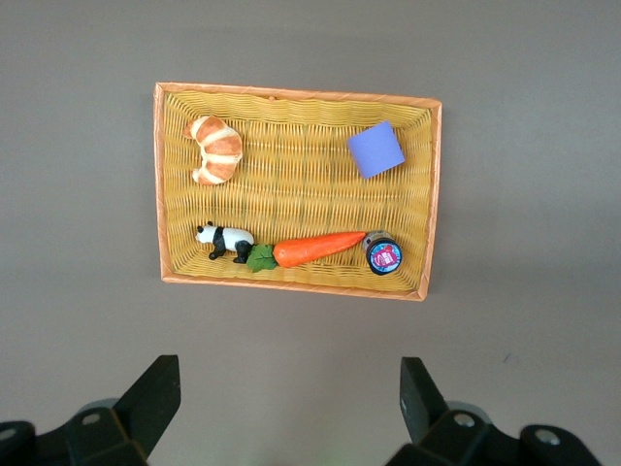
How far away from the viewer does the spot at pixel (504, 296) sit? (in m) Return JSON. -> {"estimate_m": 0.611}
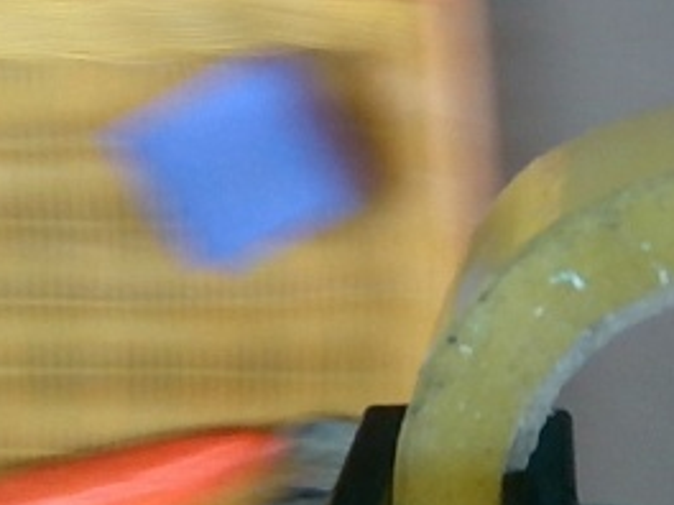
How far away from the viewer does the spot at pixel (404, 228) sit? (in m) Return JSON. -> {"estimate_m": 0.404}
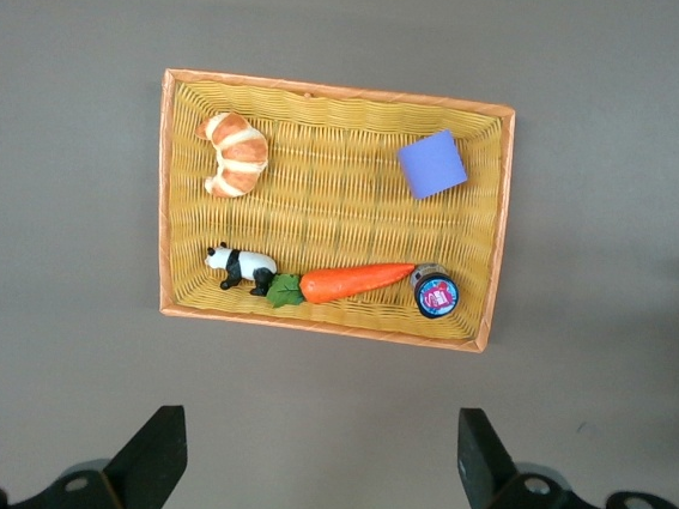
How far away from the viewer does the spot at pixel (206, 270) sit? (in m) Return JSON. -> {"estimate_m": 0.606}
